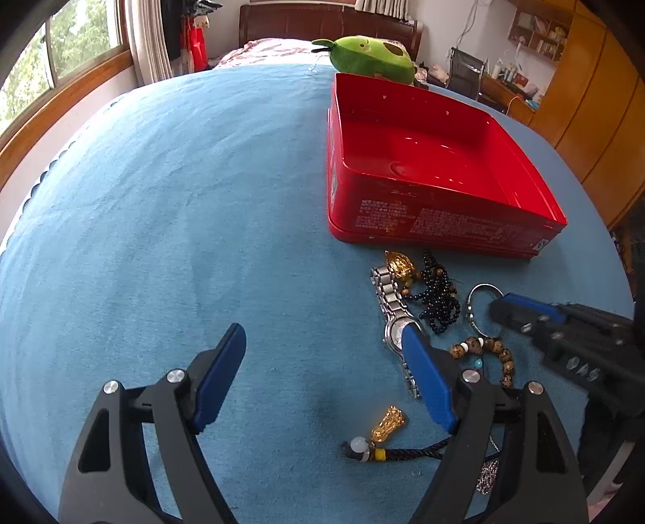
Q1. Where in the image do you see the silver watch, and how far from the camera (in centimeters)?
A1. column 393, row 306, 17 centimetres

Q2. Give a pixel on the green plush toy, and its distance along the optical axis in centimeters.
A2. column 371, row 55, 35 centimetres

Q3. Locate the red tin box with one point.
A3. column 444, row 218

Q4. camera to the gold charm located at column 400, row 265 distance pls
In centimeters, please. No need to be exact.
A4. 18 centimetres.

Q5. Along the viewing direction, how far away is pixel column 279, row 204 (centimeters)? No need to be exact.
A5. 21 centimetres.

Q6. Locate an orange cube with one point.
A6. There isn't an orange cube in this view.

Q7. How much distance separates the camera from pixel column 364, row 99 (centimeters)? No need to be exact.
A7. 28 centimetres.

